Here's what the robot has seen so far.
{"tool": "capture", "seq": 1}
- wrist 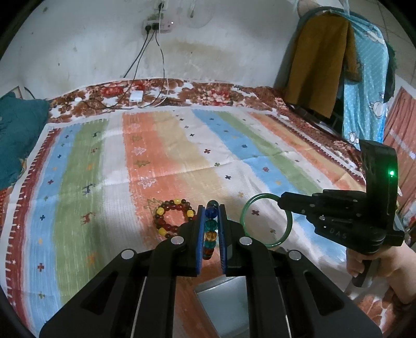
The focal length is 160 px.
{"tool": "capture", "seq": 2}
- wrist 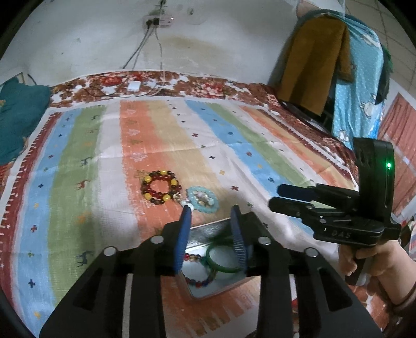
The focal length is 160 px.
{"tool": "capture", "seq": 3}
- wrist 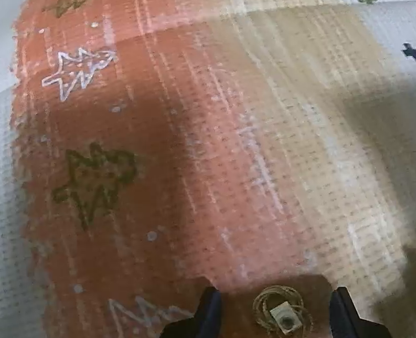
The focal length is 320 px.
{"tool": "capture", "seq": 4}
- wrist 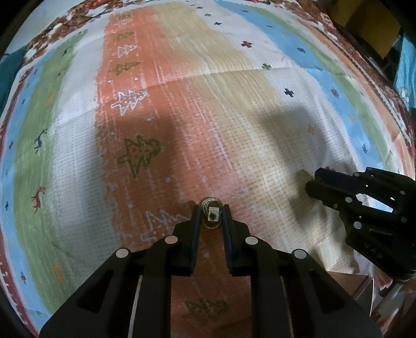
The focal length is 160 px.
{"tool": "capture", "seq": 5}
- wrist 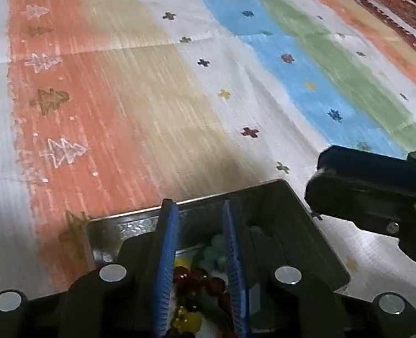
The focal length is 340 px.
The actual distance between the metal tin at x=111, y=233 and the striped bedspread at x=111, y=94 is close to 18.8 centimeters.
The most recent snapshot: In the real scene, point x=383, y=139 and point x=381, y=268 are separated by 19.9 centimeters, point to point.
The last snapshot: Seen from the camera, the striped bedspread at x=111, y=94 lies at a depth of 33.8 centimeters.
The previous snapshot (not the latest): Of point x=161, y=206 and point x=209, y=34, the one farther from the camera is point x=209, y=34.
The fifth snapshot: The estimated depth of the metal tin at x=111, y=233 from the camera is 19.5 centimeters.
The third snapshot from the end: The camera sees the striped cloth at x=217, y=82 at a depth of 15.3 centimeters.
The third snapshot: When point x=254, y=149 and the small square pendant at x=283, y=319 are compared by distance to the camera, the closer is the small square pendant at x=283, y=319.
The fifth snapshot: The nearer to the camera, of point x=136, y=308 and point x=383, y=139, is point x=136, y=308.
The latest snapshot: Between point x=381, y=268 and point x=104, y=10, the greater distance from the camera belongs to point x=104, y=10.
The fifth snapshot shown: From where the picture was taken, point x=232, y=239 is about 9.6 centimeters away.
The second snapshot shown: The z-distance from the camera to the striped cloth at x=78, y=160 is 29.4 centimeters.
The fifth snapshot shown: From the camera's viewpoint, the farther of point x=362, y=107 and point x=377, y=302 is point x=362, y=107.
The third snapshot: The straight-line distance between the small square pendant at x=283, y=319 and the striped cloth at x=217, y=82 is 11.0 centimeters.
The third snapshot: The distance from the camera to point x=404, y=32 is 17.2 centimeters.
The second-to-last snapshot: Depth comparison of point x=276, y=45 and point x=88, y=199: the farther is point x=276, y=45.
